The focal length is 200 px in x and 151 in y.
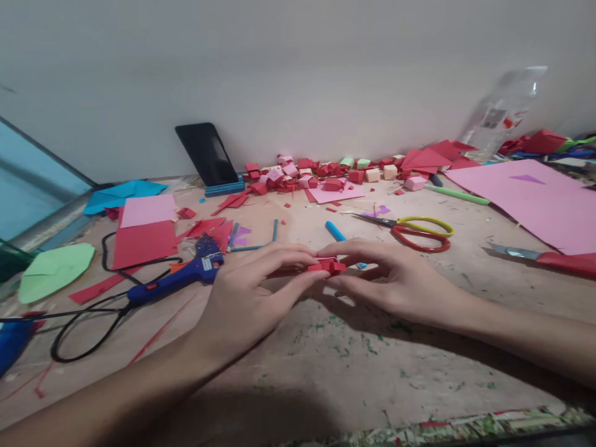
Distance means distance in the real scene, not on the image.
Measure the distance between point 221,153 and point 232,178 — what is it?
0.241ft

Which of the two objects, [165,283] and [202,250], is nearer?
[165,283]

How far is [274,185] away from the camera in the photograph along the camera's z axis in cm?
44.5

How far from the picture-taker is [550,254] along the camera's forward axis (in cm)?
22.3

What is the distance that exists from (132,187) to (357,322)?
59.9 cm

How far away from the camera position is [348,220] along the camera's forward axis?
0.34m

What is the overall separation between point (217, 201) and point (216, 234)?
0.14m

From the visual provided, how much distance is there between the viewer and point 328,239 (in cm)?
31.7

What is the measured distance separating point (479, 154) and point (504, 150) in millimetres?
113

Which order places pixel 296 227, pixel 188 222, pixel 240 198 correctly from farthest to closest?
pixel 240 198, pixel 188 222, pixel 296 227

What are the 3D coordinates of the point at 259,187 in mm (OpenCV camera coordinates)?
(-82, -106, 442)

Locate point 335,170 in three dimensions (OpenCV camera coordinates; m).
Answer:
(0.091, -0.168, 0.460)

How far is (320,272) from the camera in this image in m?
0.19

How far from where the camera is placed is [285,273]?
0.768ft

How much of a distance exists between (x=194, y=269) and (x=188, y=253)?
69 millimetres

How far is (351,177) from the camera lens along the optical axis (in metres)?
0.43

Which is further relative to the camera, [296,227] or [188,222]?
[188,222]

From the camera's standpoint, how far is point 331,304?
23.1 centimetres

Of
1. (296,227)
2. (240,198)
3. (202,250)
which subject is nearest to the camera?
(202,250)

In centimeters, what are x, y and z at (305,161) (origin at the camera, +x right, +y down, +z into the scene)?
(2.1, -20.1, 47.4)

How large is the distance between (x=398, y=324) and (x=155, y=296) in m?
0.29

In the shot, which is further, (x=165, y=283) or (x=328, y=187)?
(x=328, y=187)

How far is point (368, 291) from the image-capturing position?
0.562 ft
